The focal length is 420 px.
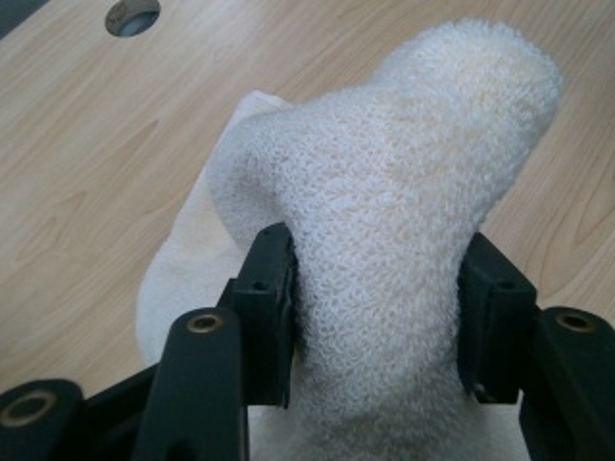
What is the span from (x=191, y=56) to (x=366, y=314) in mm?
303

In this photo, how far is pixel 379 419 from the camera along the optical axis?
8.5 cm

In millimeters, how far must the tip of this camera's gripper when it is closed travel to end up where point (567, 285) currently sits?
169

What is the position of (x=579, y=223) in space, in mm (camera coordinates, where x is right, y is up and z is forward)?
(156, 4, 232)

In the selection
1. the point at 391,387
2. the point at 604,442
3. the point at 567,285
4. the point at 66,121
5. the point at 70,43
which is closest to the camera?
the point at 604,442

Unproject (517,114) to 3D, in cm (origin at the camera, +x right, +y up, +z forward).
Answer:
(4.6, 2.5, 8.9)

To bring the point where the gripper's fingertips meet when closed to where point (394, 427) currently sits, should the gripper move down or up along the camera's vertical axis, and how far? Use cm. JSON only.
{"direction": "down", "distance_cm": 3.4}

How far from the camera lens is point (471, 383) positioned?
3.20 inches

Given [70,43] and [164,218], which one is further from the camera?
[70,43]

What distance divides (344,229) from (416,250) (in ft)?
0.05

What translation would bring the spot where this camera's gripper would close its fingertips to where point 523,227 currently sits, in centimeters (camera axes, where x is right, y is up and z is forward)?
(11.1, 0.8, 12.4)

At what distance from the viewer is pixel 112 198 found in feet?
0.94

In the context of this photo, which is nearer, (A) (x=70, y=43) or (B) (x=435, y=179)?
(B) (x=435, y=179)

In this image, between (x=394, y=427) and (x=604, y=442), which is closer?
(x=604, y=442)

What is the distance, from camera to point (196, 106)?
12.03 inches

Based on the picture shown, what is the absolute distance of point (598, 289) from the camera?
0.713ft

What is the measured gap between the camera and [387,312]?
83mm

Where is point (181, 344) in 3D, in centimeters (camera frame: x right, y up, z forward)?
(-1.9, -1.8, 6.5)

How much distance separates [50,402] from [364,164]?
0.218 feet

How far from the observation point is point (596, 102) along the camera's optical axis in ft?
0.85

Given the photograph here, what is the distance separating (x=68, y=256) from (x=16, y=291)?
3.8 cm

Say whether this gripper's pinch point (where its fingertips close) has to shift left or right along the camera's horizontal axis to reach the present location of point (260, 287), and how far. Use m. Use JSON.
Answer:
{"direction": "left", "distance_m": 0.023}

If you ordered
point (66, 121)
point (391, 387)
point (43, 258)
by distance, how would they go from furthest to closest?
1. point (66, 121)
2. point (43, 258)
3. point (391, 387)

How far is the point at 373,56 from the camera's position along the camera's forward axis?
0.30 metres

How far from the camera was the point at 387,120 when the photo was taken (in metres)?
0.09

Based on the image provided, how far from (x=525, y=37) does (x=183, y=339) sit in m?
0.32
